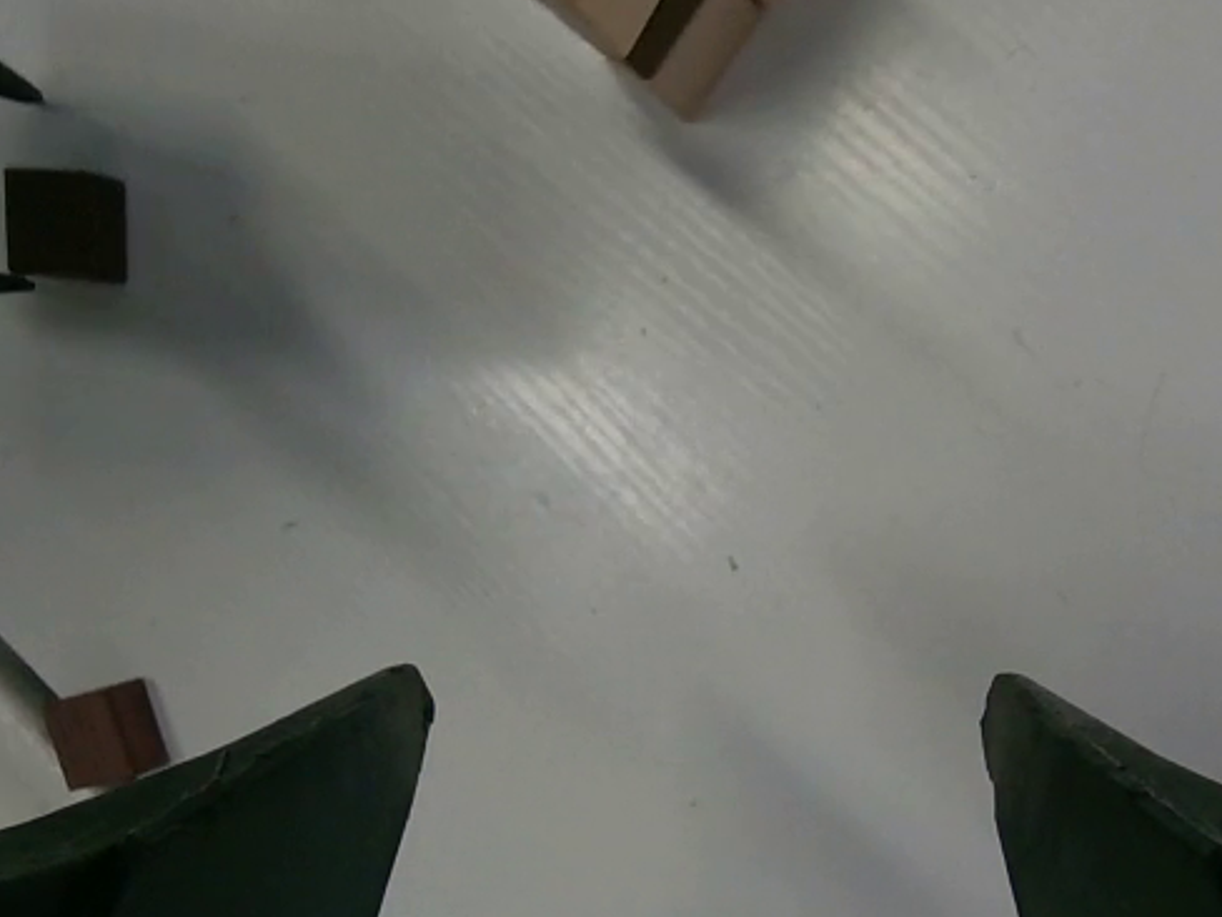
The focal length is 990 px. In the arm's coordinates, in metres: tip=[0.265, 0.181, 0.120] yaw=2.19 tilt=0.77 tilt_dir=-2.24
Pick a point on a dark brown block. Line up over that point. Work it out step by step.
Dark brown block: at (106, 737)
Going straight down, the gripper lands at: (832, 586)
Error right in the image ≈ -0.228 m
Error up in the image ≈ -0.055 m
Image right, in the arm's axes = (cos(yaw), sin(yaw)) = (cos(2.19), sin(2.19)) = (-0.580, 0.814)
Image up, in the arm's axes = (-sin(yaw), cos(yaw)) = (-0.814, -0.580)
Move = error right × image right + error up × image up = -0.228 × (-0.580, 0.814) + (-0.055) × (-0.814, -0.580) = (0.177, -0.154) m
Goal = tip + move = (0.265, 0.181) + (0.177, -0.154) = (0.442, 0.027) m
Distance to move = √(0.177² + (-0.154)²) = 0.235 m
Lined up before moving (within 0.02 m)? 0.235 ≥ 0.02, so no
